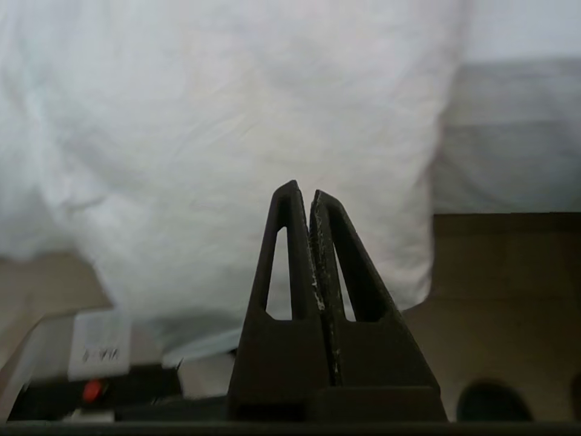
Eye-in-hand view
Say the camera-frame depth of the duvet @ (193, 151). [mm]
around 262 mm
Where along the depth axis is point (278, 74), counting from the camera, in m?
around 0.254 m
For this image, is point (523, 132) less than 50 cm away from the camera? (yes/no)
yes
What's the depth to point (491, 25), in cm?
around 28.0 cm
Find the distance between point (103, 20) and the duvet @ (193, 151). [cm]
around 10.7 cm
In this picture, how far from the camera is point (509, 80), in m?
around 0.291 m
